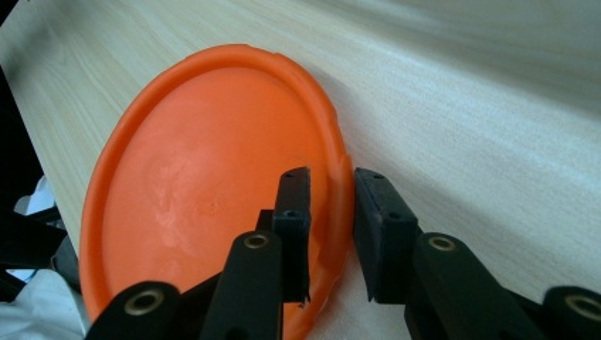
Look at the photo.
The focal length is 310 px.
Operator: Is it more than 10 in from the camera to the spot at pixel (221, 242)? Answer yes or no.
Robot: No.
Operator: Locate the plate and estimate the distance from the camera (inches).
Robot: (213, 184), 5.6 in
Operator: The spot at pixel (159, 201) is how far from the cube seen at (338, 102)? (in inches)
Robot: The camera can't see the cube from here.
